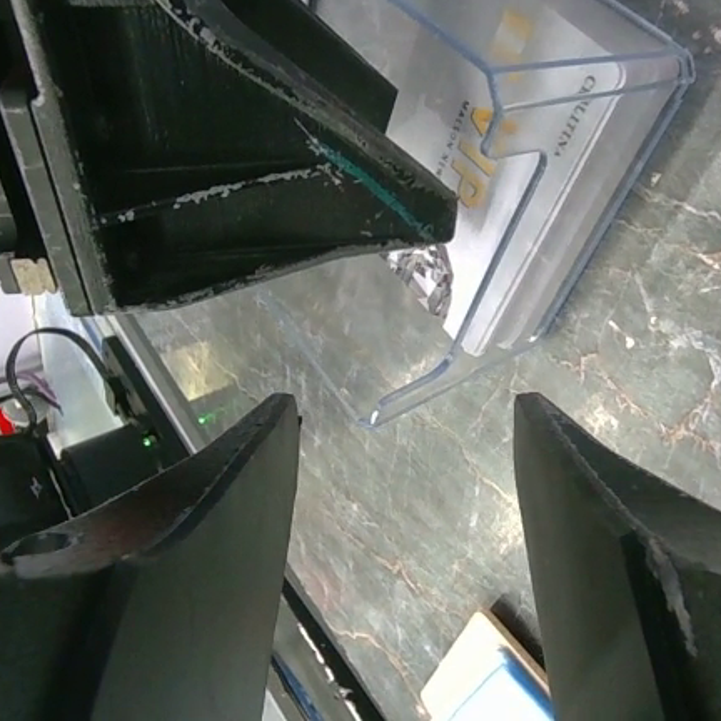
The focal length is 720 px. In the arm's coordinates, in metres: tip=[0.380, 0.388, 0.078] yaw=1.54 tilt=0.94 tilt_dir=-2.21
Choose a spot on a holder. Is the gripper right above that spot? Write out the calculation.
Holder: at (541, 79)
Going straight down, the gripper lands at: (598, 321)
Error right in the picture: about -0.005 m
Error up in the picture: about 0.062 m
Picture right, in the arm's axes = (cos(yaw), sin(yaw)) = (cos(1.54), sin(1.54)) = (0.031, 1.000)
Picture up, in the arm's axes = (-sin(yaw), cos(yaw)) = (-1.000, 0.031)
Move = error right * picture right + error up * picture up = -0.005 * (0.031, 1.000) + 0.062 * (-1.000, 0.031) = (-0.062, -0.003) m
Target = tip + move = (0.380, 0.388) + (-0.062, -0.003) = (0.318, 0.385) m
Length of the move = sqrt((-0.062)^2 + (-0.003)^2) = 0.062 m
Lined up (within 0.02 m)? 0.062 >= 0.02, so no
